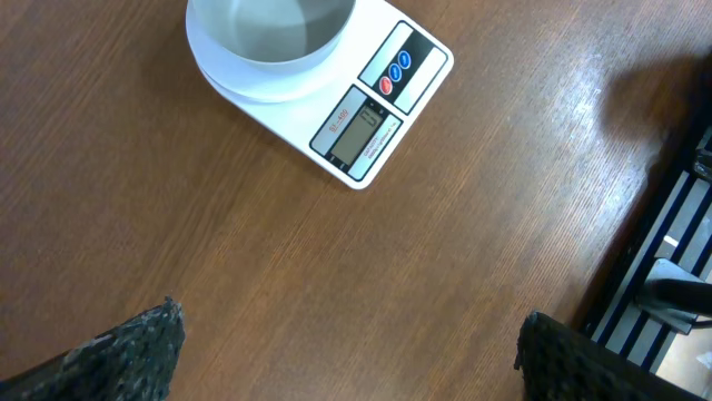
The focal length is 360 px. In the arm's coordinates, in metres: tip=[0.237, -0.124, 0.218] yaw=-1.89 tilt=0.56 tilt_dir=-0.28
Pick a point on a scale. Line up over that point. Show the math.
Scale: at (342, 107)
Where the gripper would land: (362, 266)
Error right in the image ≈ -0.018 m
Error up in the image ≈ 0.137 m
Image right, in the arm's axes = (cos(yaw), sin(yaw)) = (cos(-1.89), sin(-1.89)) = (-0.314, -0.949)
Image up, in the arm's axes = (-sin(yaw), cos(yaw)) = (0.949, -0.314)
Move = error right * image right + error up * image up = -0.018 * (-0.314, -0.949) + 0.137 * (0.949, -0.314) = (0.136, -0.026) m
Goal = tip + move = (0.237, -0.124) + (0.136, -0.026) = (0.373, -0.150) m
Length of the move = sqrt(0.136^2 + (-0.026)^2) = 0.138 m
Lined up to begin with (within 0.02 m)? 0.138 >= 0.02, so no
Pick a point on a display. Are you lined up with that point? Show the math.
Display: at (352, 140)
Where the gripper would land: (362, 266)
Error right in the image ≈ -0.009 m
Error up in the image ≈ 0.109 m
Image right, in the arm's axes = (cos(yaw), sin(yaw)) = (cos(-1.89), sin(-1.89)) = (-0.314, -0.949)
Image up, in the arm's axes = (-sin(yaw), cos(yaw)) = (0.949, -0.314)
Move = error right * image right + error up * image up = -0.009 * (-0.314, -0.949) + 0.109 * (0.949, -0.314) = (0.106, -0.026) m
Goal = tip + move = (0.237, -0.124) + (0.106, -0.026) = (0.343, -0.150) m
Length of the move = sqrt(0.106^2 + (-0.026)^2) = 0.109 m
Lined up (within 0.02 m)? 0.109 >= 0.02, so no
